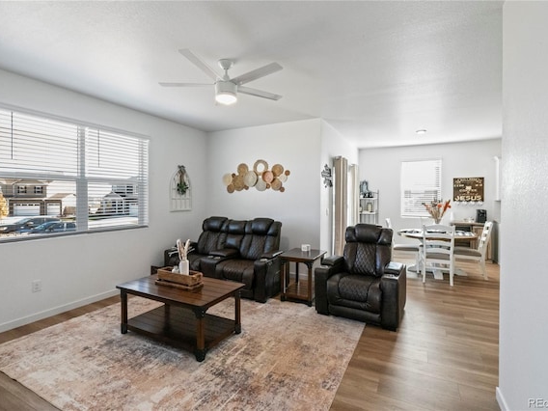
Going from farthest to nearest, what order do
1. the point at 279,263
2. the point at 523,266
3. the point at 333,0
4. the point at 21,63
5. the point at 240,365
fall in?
1. the point at 279,263
2. the point at 21,63
3. the point at 240,365
4. the point at 333,0
5. the point at 523,266

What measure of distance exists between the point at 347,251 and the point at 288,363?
1.70 m

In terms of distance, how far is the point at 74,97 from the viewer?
141 inches

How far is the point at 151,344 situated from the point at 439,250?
4.26 metres

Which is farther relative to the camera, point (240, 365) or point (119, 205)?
point (119, 205)

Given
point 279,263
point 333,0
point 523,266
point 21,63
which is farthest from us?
point 279,263

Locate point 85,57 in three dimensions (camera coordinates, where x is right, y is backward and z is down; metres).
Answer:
(-1.78, -2.68, -1.40)

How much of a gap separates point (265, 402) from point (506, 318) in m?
1.69

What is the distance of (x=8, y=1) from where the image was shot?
1929 millimetres

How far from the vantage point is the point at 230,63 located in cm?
267

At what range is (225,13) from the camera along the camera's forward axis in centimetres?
200

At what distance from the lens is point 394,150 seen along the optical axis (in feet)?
23.0

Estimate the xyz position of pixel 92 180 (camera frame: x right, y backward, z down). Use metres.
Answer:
(-2.46, -3.82, -0.33)

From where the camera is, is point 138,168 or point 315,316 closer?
point 315,316

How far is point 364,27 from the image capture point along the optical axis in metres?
2.12

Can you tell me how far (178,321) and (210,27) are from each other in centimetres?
273

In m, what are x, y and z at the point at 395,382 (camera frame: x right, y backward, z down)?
(0.93, -2.09, 1.35)

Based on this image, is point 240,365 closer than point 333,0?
No

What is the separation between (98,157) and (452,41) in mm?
4305

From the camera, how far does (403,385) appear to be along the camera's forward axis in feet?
6.76

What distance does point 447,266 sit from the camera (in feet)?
17.2

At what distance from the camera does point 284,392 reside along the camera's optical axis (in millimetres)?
2010

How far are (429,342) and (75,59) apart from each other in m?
4.39
